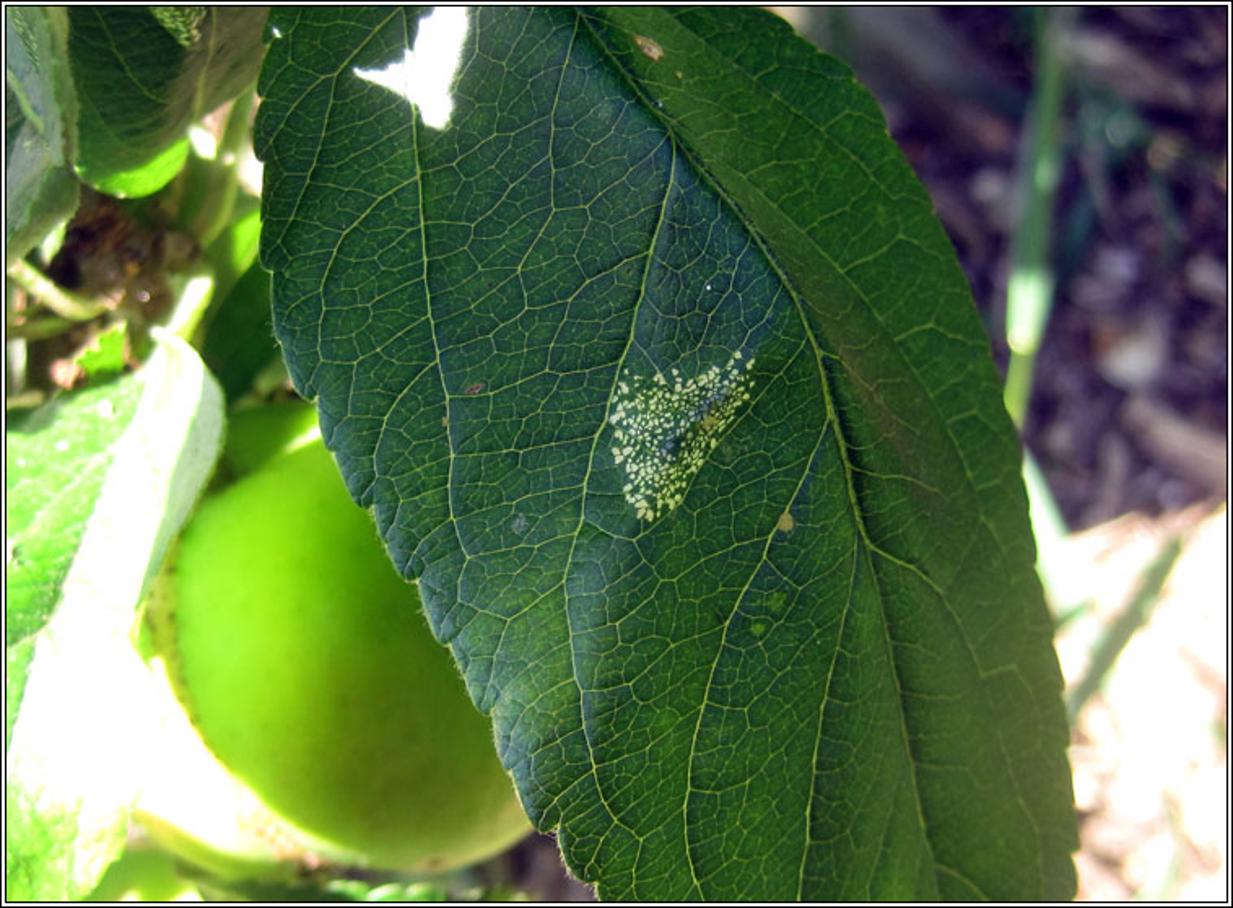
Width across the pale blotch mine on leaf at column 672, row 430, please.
About 0.9 cm.
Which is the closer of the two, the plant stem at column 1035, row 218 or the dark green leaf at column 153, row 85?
The dark green leaf.
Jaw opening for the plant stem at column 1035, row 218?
About 0.6 cm.
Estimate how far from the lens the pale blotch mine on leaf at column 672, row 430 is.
About 14.6 cm.
